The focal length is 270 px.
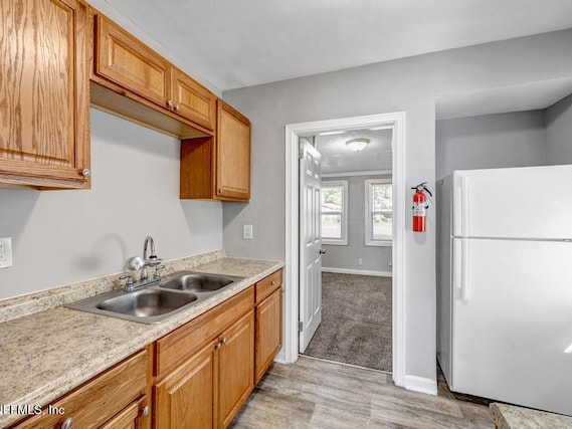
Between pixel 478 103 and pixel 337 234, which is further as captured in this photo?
pixel 337 234

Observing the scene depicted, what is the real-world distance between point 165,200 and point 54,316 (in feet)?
3.29

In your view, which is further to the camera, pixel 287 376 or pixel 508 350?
pixel 287 376

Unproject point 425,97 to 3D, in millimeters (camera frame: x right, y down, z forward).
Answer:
(1046, -879, 2125)

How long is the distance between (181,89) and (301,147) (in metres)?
1.18

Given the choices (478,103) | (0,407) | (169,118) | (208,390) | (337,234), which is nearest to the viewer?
(0,407)

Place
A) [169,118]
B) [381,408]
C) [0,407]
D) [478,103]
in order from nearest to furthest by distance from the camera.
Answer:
1. [0,407]
2. [169,118]
3. [381,408]
4. [478,103]

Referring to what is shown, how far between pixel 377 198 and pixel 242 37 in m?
4.90

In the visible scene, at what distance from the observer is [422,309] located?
2.12 meters

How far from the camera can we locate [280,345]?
95.7 inches

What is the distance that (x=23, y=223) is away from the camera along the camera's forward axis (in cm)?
116

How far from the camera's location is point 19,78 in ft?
2.88

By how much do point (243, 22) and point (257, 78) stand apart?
0.71m

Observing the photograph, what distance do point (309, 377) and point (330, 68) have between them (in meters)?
2.55

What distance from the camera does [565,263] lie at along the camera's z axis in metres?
1.83

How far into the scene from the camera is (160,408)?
107 cm

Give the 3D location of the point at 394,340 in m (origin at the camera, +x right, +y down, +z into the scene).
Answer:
(0.85, 0.99, 2.21)

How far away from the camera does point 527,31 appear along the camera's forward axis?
191cm

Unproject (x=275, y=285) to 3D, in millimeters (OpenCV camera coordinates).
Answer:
(-92, 599, 2297)

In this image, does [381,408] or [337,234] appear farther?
[337,234]

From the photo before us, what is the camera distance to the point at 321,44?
1.98 meters

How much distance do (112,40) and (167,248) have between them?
1288 millimetres

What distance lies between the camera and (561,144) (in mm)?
2277
